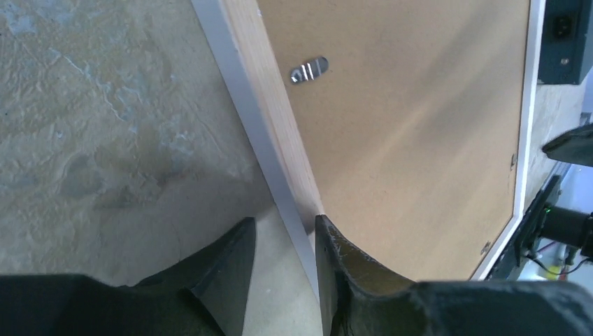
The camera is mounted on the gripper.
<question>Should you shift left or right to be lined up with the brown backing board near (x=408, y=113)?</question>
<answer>right</answer>
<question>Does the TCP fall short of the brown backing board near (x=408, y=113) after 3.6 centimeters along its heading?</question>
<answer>yes</answer>
